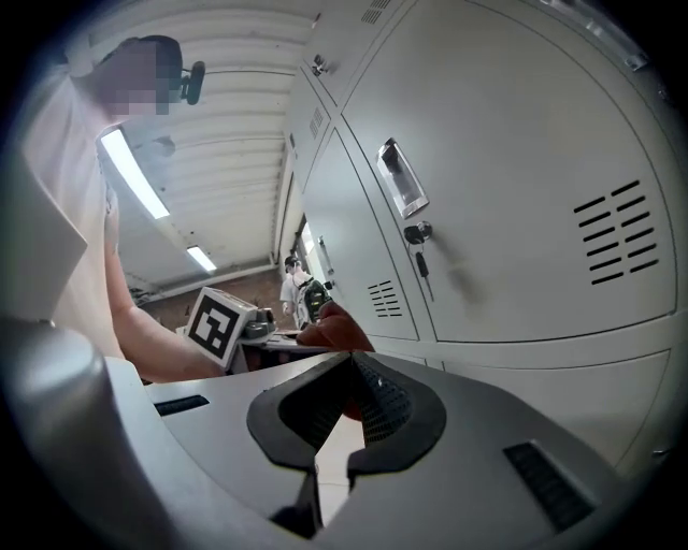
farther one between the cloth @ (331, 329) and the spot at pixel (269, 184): the spot at pixel (269, 184)
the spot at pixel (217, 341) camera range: 5.0 inches
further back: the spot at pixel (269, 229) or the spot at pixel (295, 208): the spot at pixel (269, 229)
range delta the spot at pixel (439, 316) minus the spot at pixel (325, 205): -7.4 inches
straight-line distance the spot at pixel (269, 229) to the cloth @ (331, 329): 131.7 inches
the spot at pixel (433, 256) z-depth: 6.9 inches
